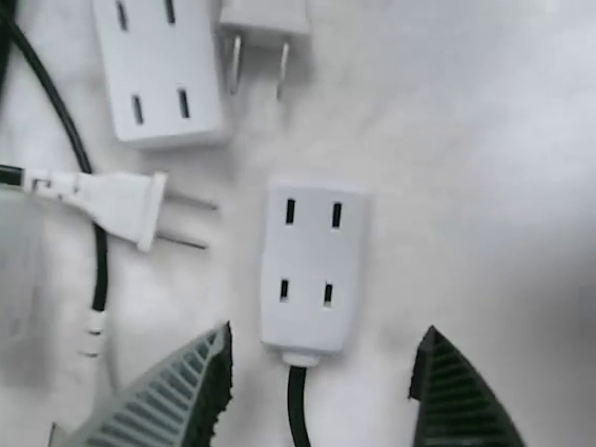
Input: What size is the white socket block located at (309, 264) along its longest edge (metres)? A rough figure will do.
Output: That's around 0.05 metres.
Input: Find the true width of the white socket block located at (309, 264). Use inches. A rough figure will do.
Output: It measures about 1 inch.
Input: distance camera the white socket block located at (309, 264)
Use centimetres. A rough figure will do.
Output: That's 13 centimetres.
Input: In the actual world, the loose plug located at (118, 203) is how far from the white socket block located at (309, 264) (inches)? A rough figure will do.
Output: Close to 2 inches.
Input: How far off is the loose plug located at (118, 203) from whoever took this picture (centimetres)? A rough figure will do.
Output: I'd estimate 13 centimetres.
